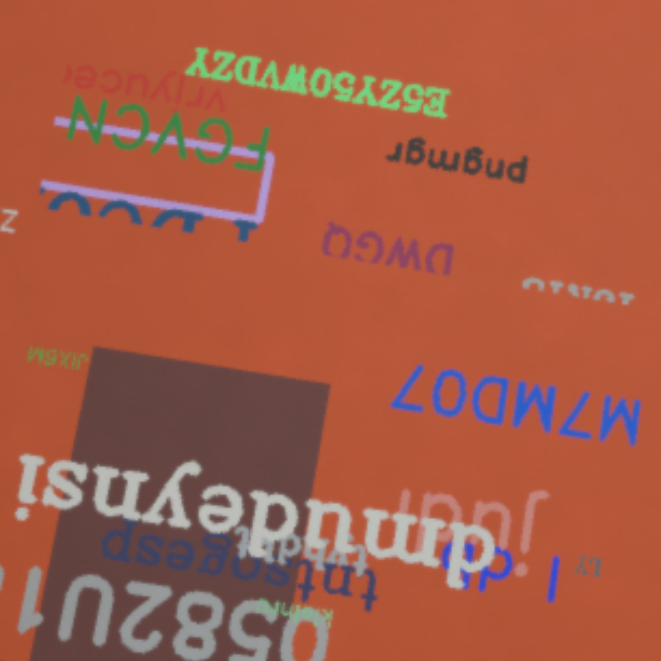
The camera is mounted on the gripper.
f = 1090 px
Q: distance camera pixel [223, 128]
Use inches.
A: About 7.9 inches.
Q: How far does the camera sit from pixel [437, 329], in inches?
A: About 7.7 inches.
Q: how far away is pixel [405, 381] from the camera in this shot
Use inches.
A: About 7.7 inches.
